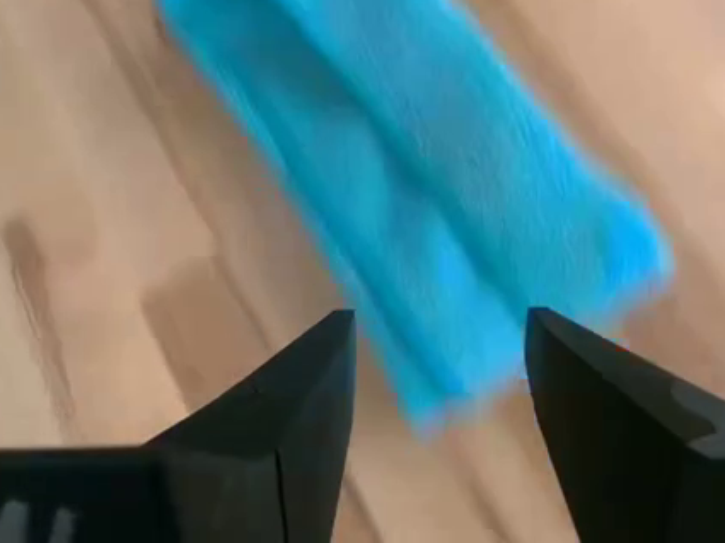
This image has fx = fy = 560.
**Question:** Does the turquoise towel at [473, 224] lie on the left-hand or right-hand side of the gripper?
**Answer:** Right.

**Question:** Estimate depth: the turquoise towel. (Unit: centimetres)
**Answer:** 19.1 cm.

